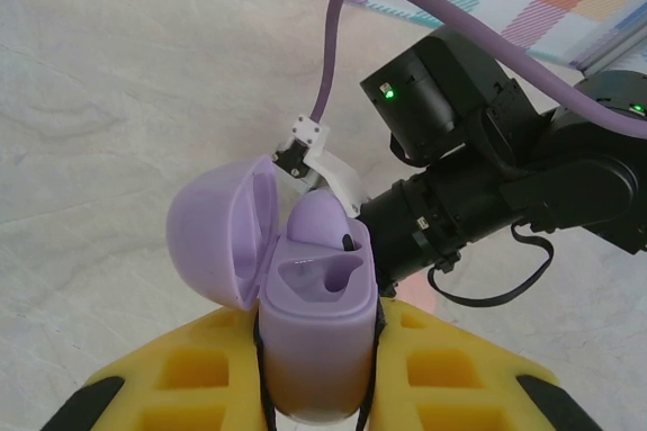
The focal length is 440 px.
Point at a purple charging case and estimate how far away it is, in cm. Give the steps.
Pixel: (313, 287)
Opposite edges: (213, 170), (367, 381)
Size in the image = √((367 − 213)² + (381 − 170)²) = 261 px
Physical size ≈ 4.7 cm
Distance from the camera = focal length × physical size / size in the image = 440 × 4.7 / 261 = 7.9 cm
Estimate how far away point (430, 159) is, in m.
0.266
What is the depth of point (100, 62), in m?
0.396
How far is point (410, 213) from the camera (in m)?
0.272
